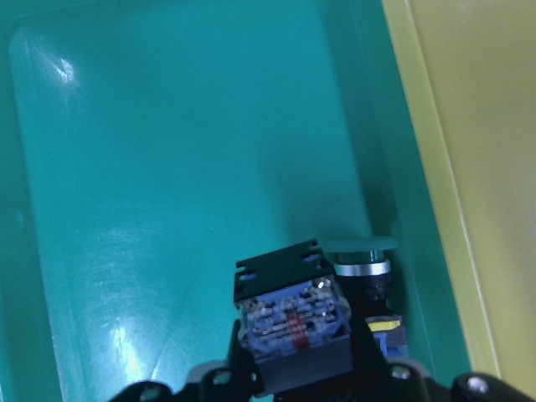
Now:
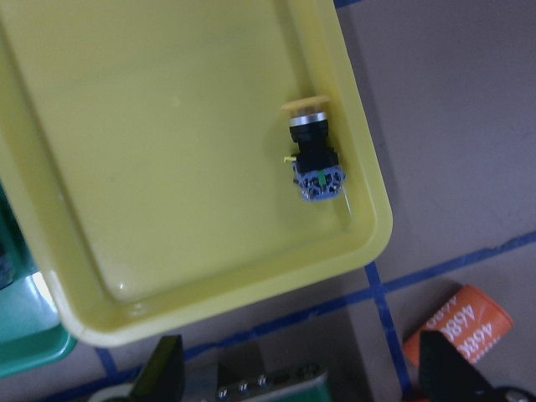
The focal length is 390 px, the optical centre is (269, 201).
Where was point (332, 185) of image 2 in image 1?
out of view
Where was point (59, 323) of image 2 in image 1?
out of view
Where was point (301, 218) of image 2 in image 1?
out of view
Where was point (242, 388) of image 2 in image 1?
out of view
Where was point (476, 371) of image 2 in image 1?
on the gripper
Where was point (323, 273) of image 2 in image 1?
out of view
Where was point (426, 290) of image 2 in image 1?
out of view
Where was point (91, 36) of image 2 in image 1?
[523, 57]
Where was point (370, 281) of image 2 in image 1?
out of view
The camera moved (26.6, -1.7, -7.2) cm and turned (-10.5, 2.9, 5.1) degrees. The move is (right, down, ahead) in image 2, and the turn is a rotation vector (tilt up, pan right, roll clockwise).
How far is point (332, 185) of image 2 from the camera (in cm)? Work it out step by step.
Same point in image 1: out of view, so can't triangulate
Estimated depth ≈ 28.9 cm
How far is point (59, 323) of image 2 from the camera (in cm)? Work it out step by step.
Same point in image 1: out of view, so can't triangulate
Estimated depth ≈ 31.4 cm
